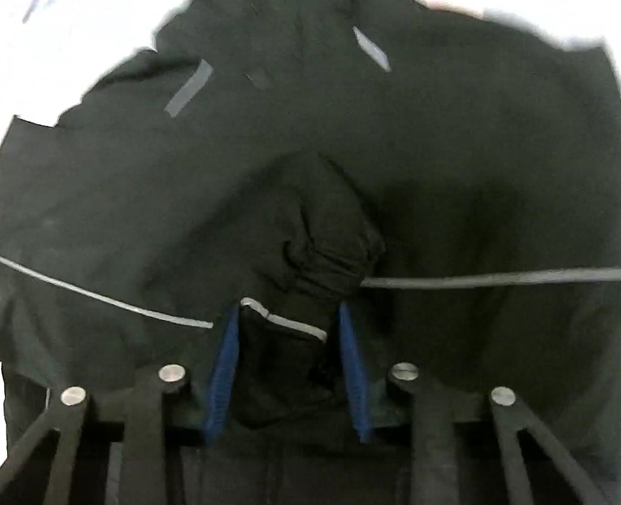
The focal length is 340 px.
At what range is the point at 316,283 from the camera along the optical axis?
134mm

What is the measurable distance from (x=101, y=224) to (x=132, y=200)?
0.03 m

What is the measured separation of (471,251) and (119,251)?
20.7 centimetres

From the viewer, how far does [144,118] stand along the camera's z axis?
21.6 centimetres

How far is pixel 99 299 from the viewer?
184 mm

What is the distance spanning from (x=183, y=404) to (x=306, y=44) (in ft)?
0.75

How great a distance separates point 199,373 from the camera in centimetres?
8.4

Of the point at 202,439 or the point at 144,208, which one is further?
the point at 144,208

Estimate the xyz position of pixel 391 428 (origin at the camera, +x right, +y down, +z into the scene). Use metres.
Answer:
(0.020, 0.042, 0.070)

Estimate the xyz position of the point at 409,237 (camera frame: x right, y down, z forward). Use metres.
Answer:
(0.052, -0.007, 0.170)

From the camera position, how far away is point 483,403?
2.82 inches

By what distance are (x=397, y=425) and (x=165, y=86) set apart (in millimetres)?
265

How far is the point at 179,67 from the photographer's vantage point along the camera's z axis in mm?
224

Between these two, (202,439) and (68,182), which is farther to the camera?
(68,182)

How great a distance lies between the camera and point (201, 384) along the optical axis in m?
0.08

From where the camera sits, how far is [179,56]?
0.22 m

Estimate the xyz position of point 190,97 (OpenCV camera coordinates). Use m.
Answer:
(-0.087, -0.113, 0.214)

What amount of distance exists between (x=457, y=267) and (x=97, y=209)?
23.1 cm

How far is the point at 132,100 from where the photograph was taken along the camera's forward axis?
0.22 meters

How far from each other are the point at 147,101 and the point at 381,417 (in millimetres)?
260
